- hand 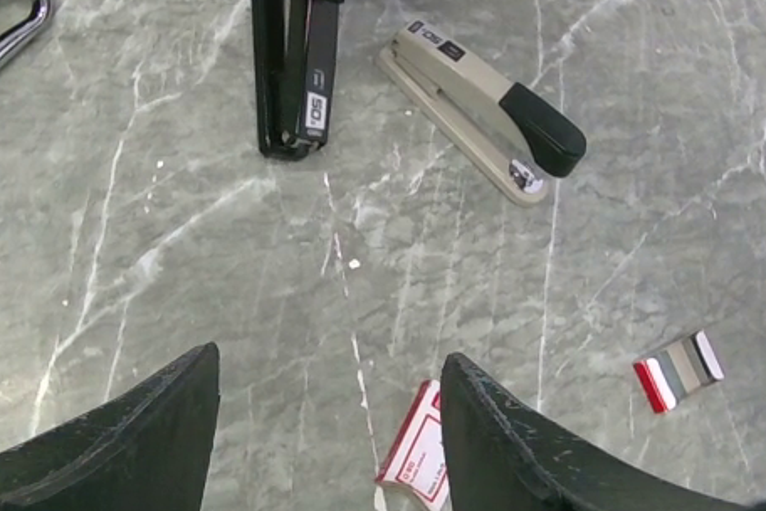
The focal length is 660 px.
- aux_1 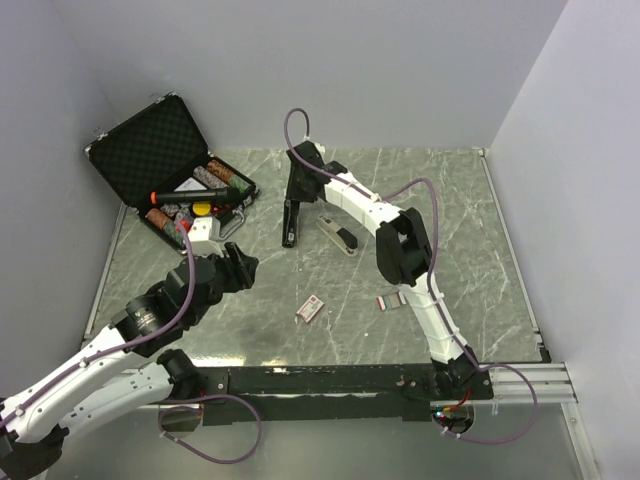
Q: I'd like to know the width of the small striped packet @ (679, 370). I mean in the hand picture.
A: 4.0 centimeters
